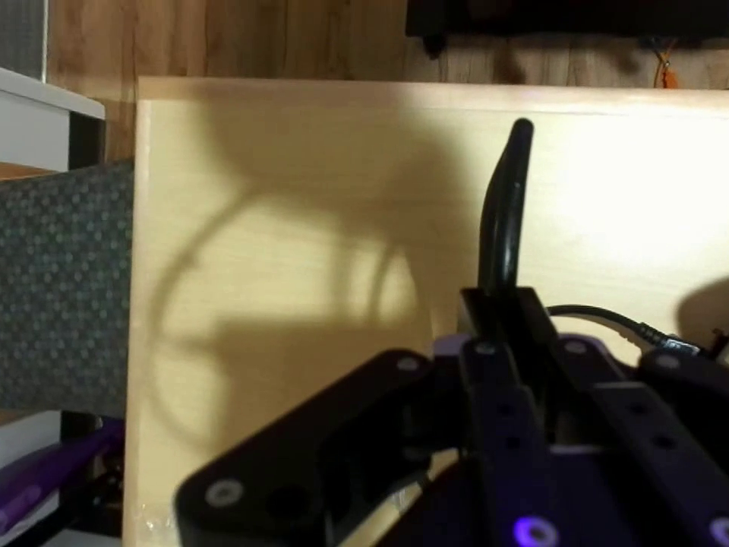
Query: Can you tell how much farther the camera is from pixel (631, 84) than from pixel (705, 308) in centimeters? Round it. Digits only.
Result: 70
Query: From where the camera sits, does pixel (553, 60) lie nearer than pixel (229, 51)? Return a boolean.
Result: true
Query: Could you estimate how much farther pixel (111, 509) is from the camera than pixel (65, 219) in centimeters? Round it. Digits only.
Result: 47
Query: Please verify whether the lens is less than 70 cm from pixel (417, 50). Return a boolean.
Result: false
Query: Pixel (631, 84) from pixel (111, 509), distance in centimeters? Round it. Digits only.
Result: 154
